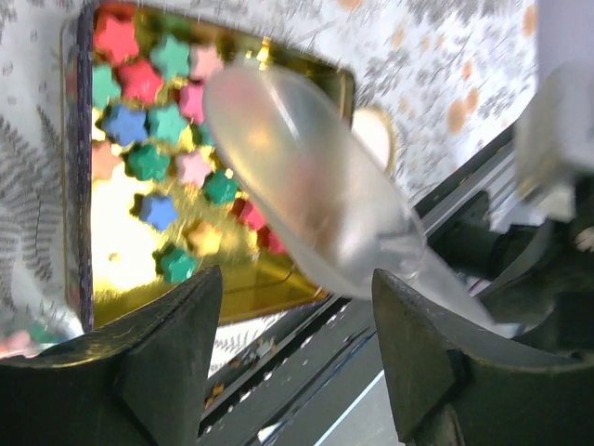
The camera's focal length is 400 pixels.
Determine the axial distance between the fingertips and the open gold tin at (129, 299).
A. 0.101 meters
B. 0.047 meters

B

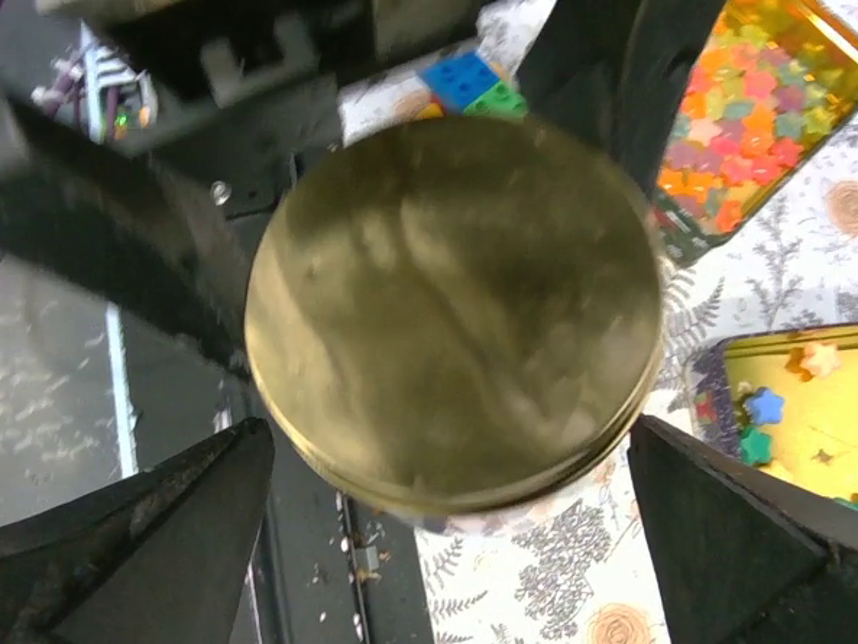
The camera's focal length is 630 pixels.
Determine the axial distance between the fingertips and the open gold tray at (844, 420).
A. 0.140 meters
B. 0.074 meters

A

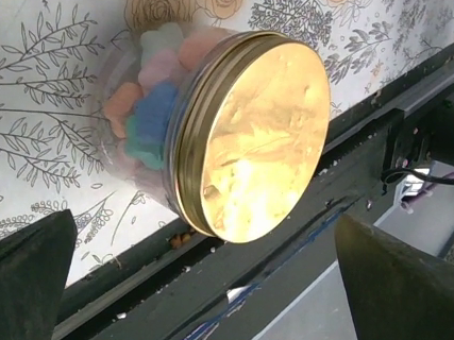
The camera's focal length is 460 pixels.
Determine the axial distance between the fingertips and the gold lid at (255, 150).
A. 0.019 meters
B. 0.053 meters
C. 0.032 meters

C

